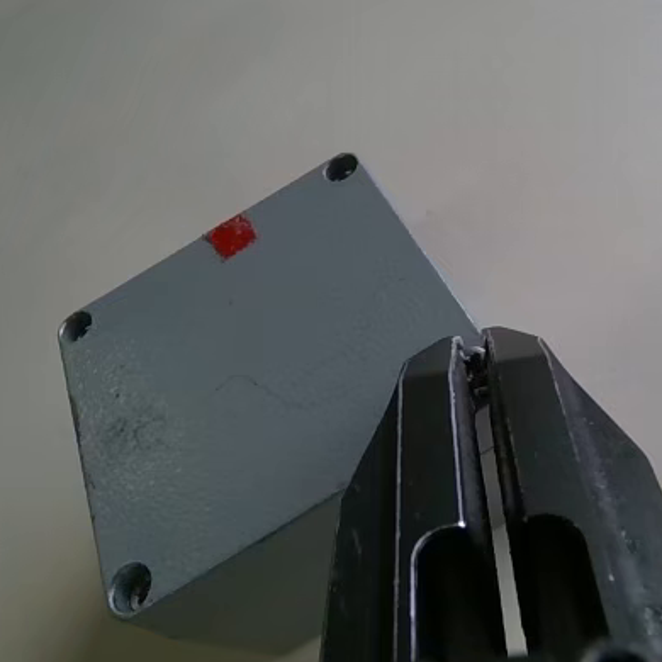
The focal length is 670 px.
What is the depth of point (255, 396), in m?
0.12
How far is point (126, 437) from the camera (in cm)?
11.8
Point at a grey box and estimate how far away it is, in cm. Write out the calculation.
Pixel: (231, 374)
Edge pixels: (95, 534), (464, 310)
Span in the image = √((464 - 95)² + (534 - 310)²) = 432 px
Physical span ≈ 7.1 cm
Depth = focal length × physical span / span in the image = 670 × 7.1 / 432 = 11.0 cm
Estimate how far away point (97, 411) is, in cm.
12.2
